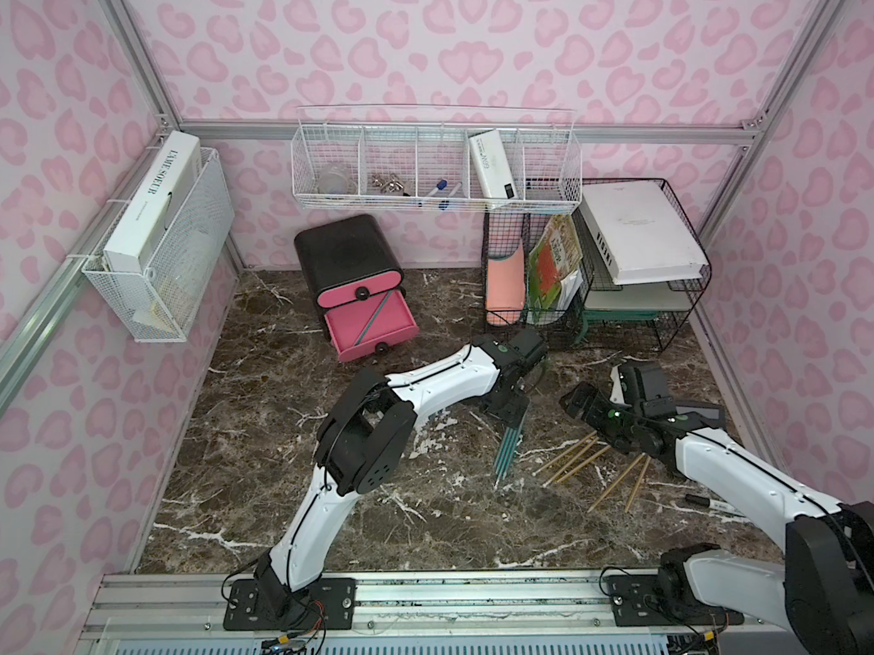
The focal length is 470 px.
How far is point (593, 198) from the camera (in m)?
1.027
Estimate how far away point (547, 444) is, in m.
0.926
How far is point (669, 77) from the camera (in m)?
0.909
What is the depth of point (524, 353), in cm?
76.5
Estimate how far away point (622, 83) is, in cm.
91.6
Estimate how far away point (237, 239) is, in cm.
121.5
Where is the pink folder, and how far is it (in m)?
(505, 281), 1.150 m
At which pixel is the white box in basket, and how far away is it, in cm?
(495, 171), 93.5 cm
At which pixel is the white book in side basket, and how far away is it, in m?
(146, 221), 0.694 m
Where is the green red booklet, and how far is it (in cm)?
(556, 263), 103.4 cm
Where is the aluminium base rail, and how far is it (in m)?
(194, 606), 0.763 m
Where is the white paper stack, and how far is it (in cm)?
(645, 238), 93.7 cm
